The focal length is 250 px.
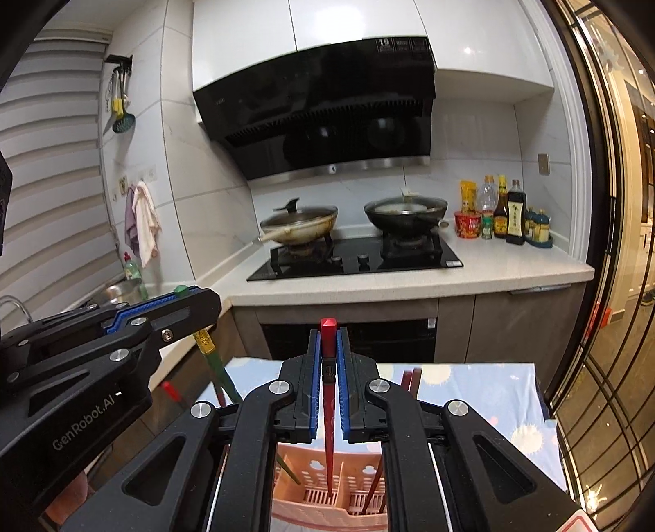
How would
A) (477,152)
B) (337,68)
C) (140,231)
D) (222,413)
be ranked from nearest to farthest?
(222,413) < (337,68) < (140,231) < (477,152)

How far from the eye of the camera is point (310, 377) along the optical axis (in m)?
0.086

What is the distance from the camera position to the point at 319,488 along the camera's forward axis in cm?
25.4

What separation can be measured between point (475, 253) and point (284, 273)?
2.336ft

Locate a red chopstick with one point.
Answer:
[328, 409]

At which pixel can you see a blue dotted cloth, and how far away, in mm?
(483, 393), 368 mm

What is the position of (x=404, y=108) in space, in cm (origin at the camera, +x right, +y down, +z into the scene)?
(28.9, -63.6, 78.7)

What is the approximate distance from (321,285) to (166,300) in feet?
2.266

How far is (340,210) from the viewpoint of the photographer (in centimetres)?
122.9

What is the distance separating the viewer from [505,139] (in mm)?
910

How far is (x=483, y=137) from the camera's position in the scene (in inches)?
37.03

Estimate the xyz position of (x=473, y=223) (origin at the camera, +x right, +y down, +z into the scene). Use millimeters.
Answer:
(626, -226, 960)

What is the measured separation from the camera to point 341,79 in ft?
2.216

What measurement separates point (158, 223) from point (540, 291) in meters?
1.342

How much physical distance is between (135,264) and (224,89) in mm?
797

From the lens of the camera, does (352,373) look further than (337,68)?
No

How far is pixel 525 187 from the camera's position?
0.956 meters

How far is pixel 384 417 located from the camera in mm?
69

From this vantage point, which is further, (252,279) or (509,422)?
(252,279)
